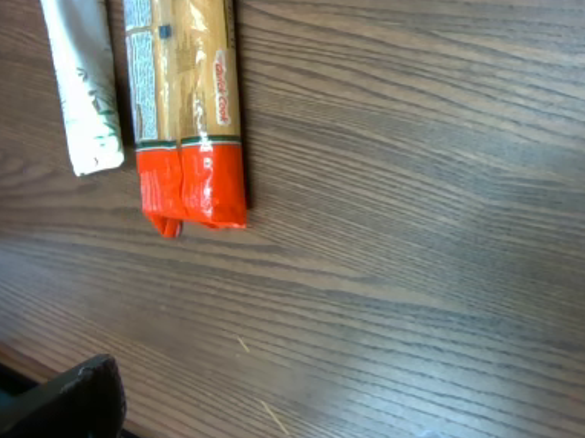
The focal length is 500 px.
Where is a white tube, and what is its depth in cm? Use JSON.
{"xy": [84, 13], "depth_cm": 36.5}
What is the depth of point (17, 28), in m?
0.43
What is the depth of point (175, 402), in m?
0.41
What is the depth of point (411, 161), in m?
0.32
